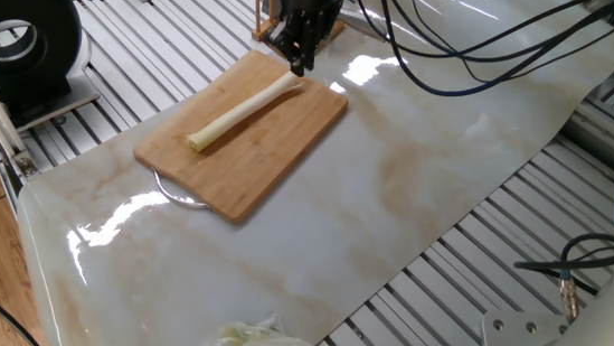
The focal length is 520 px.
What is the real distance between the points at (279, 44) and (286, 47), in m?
0.019
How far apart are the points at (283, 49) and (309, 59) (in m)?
0.079
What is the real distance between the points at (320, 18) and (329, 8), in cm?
3.7
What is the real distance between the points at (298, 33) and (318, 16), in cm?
3.4
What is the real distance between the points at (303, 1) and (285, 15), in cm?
3.6
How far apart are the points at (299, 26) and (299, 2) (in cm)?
4.4
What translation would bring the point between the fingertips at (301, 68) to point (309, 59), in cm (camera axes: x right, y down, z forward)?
1.1, -1.0, -1.5
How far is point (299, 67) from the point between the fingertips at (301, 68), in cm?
2.2
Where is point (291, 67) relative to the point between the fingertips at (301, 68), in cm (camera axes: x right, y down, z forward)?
-1.5, 0.1, -1.6
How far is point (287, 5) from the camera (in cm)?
63.4
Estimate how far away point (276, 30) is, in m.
0.652
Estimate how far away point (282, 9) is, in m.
0.645
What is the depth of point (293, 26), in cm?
65.5
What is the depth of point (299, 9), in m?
0.643
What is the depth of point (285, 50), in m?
0.672
